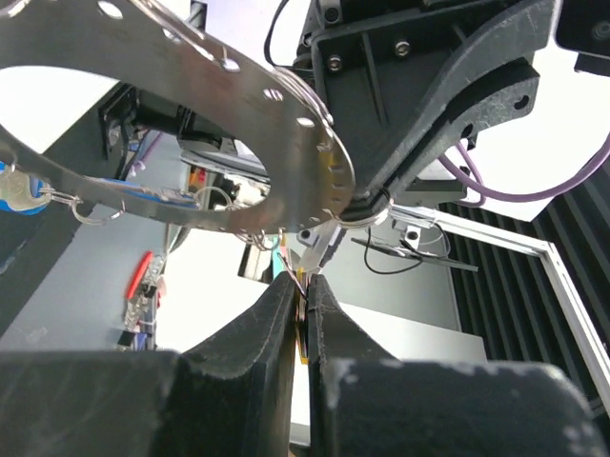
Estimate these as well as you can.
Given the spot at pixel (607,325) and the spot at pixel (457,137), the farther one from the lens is the spot at pixel (607,325).
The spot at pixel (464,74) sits 6.5 inches from the camera.
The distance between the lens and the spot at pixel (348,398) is 1.2 inches.
